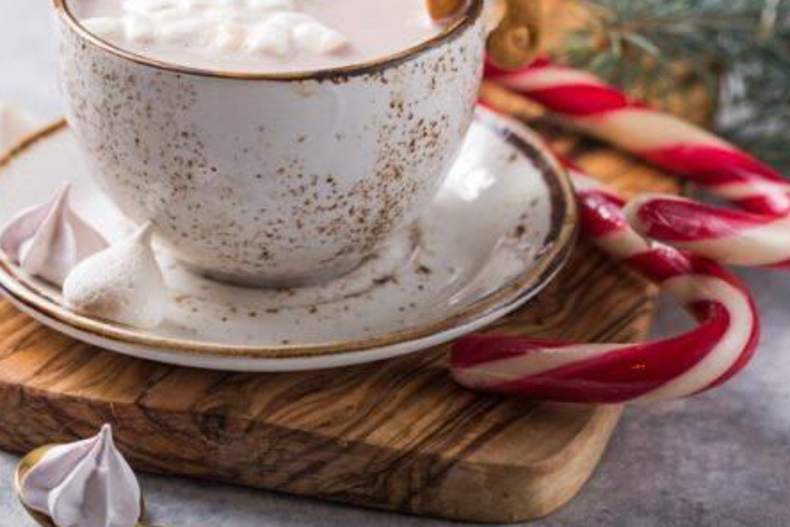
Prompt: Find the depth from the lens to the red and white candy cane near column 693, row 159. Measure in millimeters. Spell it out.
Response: seven hundred twenty-three millimetres

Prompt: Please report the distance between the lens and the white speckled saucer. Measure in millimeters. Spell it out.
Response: six hundred fifty-two millimetres

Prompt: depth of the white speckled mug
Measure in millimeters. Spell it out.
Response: six hundred fifteen millimetres

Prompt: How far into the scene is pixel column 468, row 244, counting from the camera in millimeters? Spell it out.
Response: six hundred eighty-one millimetres

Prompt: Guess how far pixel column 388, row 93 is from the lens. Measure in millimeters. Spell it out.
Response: six hundred nineteen millimetres

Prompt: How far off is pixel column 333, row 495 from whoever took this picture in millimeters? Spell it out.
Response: six hundred thirty-one millimetres

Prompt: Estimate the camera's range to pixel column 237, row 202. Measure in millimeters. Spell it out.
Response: six hundred thirty-two millimetres

